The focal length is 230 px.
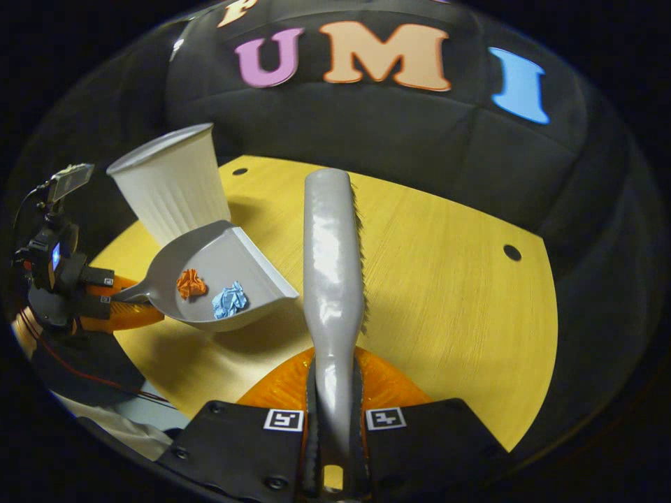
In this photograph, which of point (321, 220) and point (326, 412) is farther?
point (321, 220)

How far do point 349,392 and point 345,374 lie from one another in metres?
0.011

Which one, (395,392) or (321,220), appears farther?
(321,220)

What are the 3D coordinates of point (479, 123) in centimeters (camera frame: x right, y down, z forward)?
(31.7, -33.2, 35.7)

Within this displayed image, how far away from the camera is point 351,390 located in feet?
0.298

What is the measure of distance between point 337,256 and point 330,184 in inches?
2.23

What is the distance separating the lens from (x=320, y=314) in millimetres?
110

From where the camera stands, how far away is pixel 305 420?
6.3cm

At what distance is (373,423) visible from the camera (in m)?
0.057

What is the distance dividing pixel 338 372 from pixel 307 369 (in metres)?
0.020

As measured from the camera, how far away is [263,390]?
0.083 m

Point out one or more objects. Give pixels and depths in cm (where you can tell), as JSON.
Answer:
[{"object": "grey broom", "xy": [332, 251], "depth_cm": 12.4}, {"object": "yellow table", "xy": [459, 308]}, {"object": "bin", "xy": [172, 184]}, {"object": "dustpan", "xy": [235, 266]}]

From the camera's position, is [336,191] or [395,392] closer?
[395,392]

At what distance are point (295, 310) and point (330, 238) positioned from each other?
0.864 feet

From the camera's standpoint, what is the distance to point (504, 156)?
37.9cm

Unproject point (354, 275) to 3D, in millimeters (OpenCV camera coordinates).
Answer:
(10, 14, 119)

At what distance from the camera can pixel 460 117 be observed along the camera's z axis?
372 mm

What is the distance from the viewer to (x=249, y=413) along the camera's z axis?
0.195 ft
